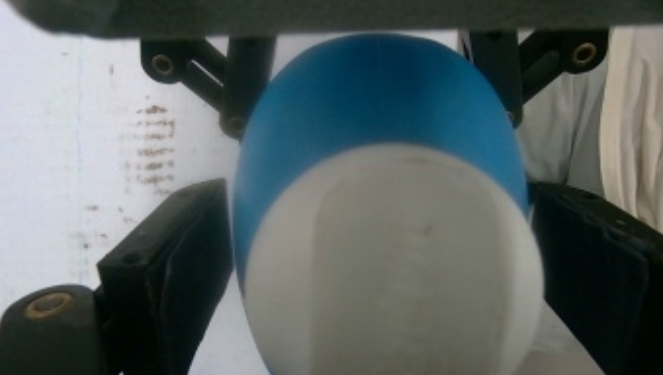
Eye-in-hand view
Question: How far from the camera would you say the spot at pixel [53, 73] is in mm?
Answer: 342

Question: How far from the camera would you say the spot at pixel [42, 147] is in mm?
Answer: 344

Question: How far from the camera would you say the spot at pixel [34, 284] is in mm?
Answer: 348

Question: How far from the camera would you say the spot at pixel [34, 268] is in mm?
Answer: 348

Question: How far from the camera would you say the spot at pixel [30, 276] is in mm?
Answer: 348

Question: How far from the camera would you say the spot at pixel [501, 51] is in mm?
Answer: 98

